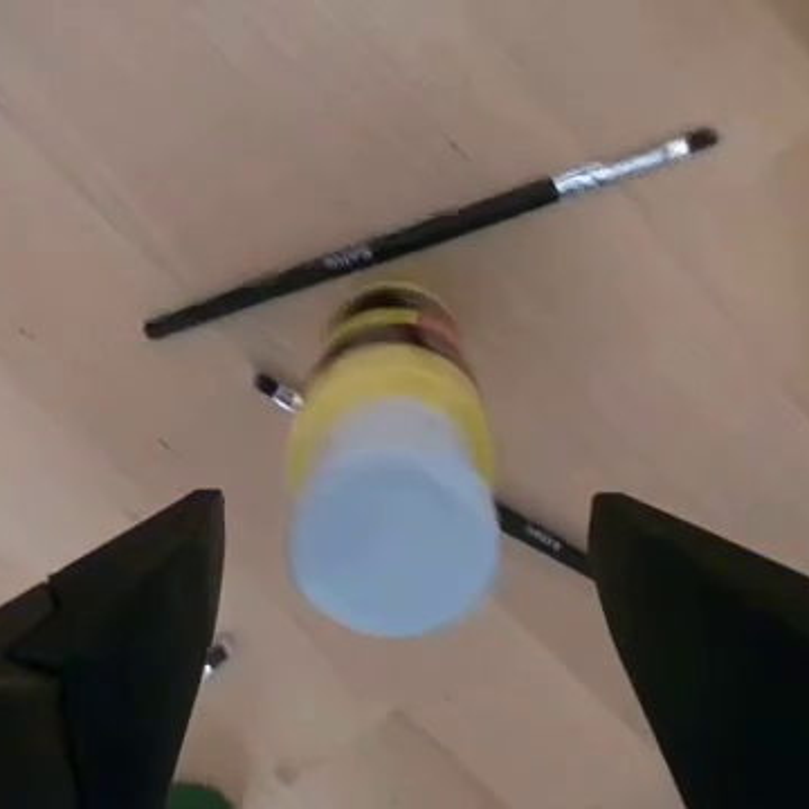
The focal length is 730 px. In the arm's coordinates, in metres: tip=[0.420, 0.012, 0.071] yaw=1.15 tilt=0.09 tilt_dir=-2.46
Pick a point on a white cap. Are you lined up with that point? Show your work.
White cap: pixel (392, 500)
Going straight down, the gripper lands at: (417, 523)
Offset right in the image ≈ -0.003 m
Offset up in the image ≈ 0.012 m
Image right, in the arm's axes = (cos(yaw), sin(yaw)) = (cos(1.15), sin(1.15)) = (0.408, 0.913)
Image up, in the arm's axes = (-sin(yaw), cos(yaw)) = (-0.913, 0.408)
Move = offset right × image right + offset up × image up = -0.003 × (0.408, 0.913) + 0.012 × (-0.913, 0.408) = (-0.012, 0.002) m
Goal = tip + move = (0.420, 0.012) + (-0.012, 0.002) = (0.408, 0.014) m
Distance to move = √((-0.012)² + 0.002²) = 0.012 m
Lined up (within 0.02 m)? 0.012 < 0.02, so yes
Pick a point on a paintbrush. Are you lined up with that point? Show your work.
Paintbrush: pixel (423, 232)
Going straight down, the gripper lands at: (417, 523)
Offset right in the image ≈ 0.001 m
Offset up in the image ≈ 0.034 m
Image right, in the arm's axes = (cos(yaw), sin(yaw)) = (cos(1.15), sin(1.15)) = (0.408, 0.913)
Image up, in the arm's axes = (-sin(yaw), cos(yaw)) = (-0.913, 0.408)
Move = offset right × image right + offset up × image up = 0.001 × (0.408, 0.913) + 0.034 × (-0.913, 0.408) = (-0.031, 0.015) m
Goal = tip + move = (0.420, 0.012) + (-0.031, 0.015) = (0.389, 0.027) m
Distance to move = √((-0.031)² + 0.015²) = 0.034 m
Lined up (within 0.02 m)? 0.034 ≥ 0.02, so no
